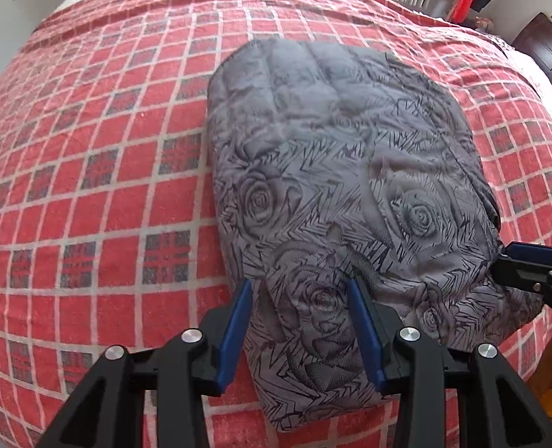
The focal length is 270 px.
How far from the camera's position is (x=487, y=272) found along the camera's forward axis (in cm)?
12.6

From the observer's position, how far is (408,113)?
0.539ft

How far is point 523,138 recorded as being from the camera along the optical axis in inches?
11.47

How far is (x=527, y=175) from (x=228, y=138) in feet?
1.438

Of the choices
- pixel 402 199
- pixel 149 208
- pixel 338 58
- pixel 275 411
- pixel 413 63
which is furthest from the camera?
pixel 413 63

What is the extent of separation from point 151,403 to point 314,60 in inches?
11.97

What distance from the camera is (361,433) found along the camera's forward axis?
0.157 metres

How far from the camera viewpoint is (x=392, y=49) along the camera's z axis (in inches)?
13.97

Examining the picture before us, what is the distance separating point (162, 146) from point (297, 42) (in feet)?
0.541

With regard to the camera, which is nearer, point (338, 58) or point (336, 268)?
point (336, 268)

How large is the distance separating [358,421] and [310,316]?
0.127 meters

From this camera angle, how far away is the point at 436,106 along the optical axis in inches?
6.85

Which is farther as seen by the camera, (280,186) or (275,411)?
(280,186)

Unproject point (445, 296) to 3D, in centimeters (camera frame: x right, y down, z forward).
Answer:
(8.7, 3.9, 11.7)

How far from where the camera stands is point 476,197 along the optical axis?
0.145 m

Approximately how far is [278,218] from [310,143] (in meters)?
0.049

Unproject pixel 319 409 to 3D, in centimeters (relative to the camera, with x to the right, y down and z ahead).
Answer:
(1.9, 9.0, 10.7)

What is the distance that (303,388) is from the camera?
0.360 ft

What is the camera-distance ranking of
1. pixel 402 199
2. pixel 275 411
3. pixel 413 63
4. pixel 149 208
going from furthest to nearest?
pixel 413 63 → pixel 149 208 → pixel 402 199 → pixel 275 411

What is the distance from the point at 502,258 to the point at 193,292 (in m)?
0.221

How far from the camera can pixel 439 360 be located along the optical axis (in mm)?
58

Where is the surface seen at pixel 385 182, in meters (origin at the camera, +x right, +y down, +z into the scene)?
(0.060, -0.022, 0.138)

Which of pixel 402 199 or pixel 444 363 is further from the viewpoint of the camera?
pixel 402 199
